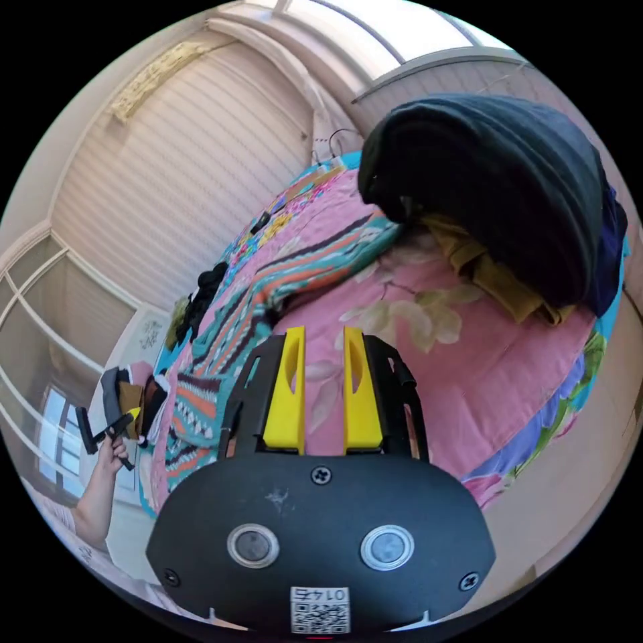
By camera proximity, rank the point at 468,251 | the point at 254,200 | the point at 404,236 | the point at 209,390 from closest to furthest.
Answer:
the point at 468,251
the point at 404,236
the point at 209,390
the point at 254,200

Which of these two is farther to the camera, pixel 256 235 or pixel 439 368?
pixel 256 235

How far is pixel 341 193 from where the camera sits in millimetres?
484

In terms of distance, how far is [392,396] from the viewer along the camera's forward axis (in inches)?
2.87

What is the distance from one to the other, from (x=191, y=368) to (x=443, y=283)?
2.405 feet

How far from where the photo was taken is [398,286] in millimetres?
211

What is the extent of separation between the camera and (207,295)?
0.922 metres

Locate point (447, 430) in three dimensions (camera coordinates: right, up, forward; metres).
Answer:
(0.102, -0.084, 0.120)

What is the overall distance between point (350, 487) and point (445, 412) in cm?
13.1

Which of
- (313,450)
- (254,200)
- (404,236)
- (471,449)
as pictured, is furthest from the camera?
(254,200)

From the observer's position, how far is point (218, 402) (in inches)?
12.13

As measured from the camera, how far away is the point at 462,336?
5.54 inches

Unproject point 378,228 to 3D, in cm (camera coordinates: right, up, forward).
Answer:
(8.2, 14.8, 25.0)

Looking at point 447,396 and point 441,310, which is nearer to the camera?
point 447,396

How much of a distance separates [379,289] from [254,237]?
38.31 inches

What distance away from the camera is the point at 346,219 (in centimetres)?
37.8

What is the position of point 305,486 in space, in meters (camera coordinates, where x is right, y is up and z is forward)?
(-0.005, -0.043, 0.041)

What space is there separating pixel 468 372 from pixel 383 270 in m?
0.164

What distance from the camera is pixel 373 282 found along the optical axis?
240mm

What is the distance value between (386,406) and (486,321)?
14.2 cm

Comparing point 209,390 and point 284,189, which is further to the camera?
point 284,189

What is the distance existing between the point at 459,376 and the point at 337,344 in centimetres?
14.2

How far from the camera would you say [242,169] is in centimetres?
120.2
